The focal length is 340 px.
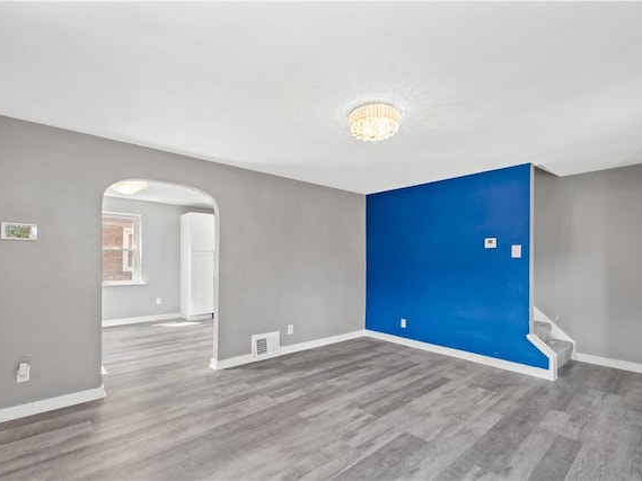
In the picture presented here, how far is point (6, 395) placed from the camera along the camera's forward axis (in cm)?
273

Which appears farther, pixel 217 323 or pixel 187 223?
pixel 187 223

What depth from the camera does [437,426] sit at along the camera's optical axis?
104 inches

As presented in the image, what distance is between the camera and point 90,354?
10.2 ft

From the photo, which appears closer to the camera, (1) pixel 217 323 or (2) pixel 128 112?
(2) pixel 128 112

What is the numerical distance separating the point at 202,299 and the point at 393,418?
17.3 ft

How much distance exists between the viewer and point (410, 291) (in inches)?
204

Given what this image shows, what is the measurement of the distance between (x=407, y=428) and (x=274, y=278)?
2.55 metres

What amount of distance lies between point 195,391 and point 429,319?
10.6ft

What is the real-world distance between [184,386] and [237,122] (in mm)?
2642

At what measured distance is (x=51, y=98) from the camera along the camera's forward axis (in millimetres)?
2427

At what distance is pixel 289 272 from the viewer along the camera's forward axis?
4763mm

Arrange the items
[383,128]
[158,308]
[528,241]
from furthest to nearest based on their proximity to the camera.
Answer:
[158,308]
[528,241]
[383,128]

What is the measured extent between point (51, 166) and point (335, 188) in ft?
11.7

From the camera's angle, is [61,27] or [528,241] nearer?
[61,27]

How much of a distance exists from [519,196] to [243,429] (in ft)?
12.6

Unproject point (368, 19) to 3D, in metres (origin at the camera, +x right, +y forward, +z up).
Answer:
(0.22, 1.55, 1.02)

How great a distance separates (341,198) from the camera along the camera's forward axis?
5524 mm

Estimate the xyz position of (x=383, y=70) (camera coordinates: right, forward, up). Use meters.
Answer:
(0.36, 1.96, 1.00)

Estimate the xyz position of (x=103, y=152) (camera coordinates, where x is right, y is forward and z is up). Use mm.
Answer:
(-2046, 3224, 829)

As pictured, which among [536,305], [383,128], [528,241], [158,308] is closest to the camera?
[383,128]

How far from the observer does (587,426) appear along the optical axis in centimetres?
263

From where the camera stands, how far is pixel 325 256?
5.25m
